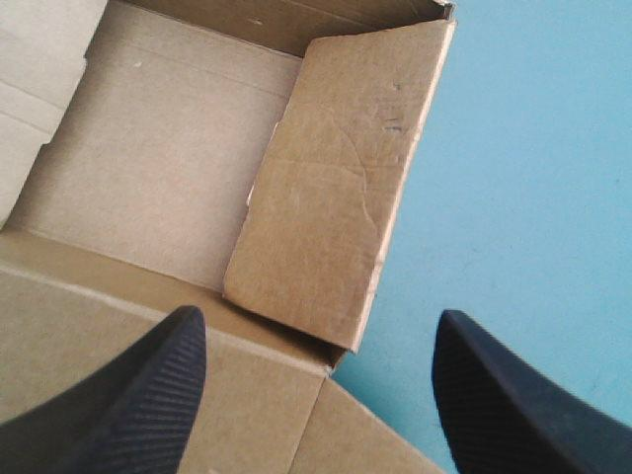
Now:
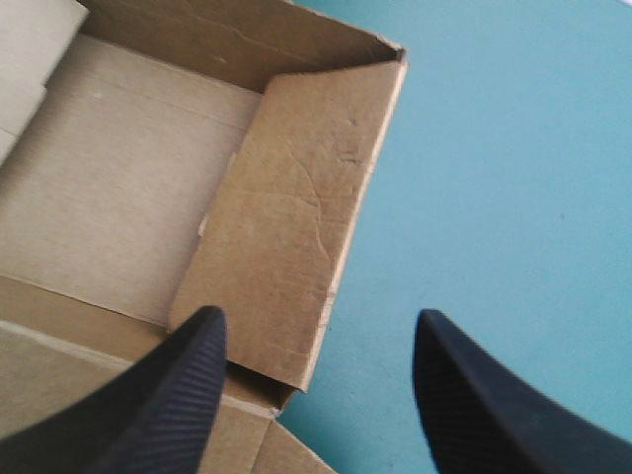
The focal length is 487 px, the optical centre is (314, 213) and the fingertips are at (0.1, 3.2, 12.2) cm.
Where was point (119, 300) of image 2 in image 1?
[175, 266]
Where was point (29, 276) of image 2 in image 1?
[89, 244]
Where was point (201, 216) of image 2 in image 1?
[248, 186]
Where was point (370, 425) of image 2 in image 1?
[417, 388]
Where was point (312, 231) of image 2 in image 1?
[358, 201]
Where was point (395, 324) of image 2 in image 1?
[441, 292]
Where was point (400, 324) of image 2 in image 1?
[446, 293]
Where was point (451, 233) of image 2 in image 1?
[500, 200]
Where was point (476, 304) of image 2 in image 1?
[524, 273]
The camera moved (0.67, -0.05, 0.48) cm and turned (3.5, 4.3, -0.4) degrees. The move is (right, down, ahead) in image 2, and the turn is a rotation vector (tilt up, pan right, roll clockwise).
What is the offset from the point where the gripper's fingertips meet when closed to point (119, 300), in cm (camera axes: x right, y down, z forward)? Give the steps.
In image 1: (175, 266)
Lens distortion: small, but the shift is too small to rely on once the turn is undone
Depth by eye ≈ 30.7 cm
Right of the camera = (x − centre x) × depth ÷ focal length = (119 − 314) × 30.7 ÷ 487 = -12.3 cm
Down from the camera = (y − centre y) × depth ÷ focal length = (300 − 213) × 30.7 ÷ 487 = 5.5 cm
Offset = (right, down, depth) − fingertips = (-12.3, 5.5, 30.7) − (0.1, 3.2, 12.2) = (-12.4, 2.3, 18.5) cm
If I closed now, would that point be between the fingertips? no
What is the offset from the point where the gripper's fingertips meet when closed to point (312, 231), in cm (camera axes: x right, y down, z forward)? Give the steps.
In image 1: (358, 201)
Lens distortion: small
Corrected for the turn = (358, 201) rotated by (-3.5, -4.3, 0.4) degrees = (321, 231)
Shift in x = 321 − 312 = 9 px, too small to triangulate
Depth by eye ≈ 22.6 cm
Right of the camera = (x − centre x) × depth ÷ focal length = (312 − 314) × 22.6 ÷ 487 = -0.1 cm
Down from the camera = (y − centre y) × depth ÷ focal length = (231 − 213) × 22.6 ÷ 487 = 0.8 cm
Offset = (right, down, depth) − fingertips = (-0.1, 0.8, 22.6) − (0.1, 3.2, 12.2) = (-0.2, -2.4, 10.4) cm
If I closed now, would that point be between the fingertips? no
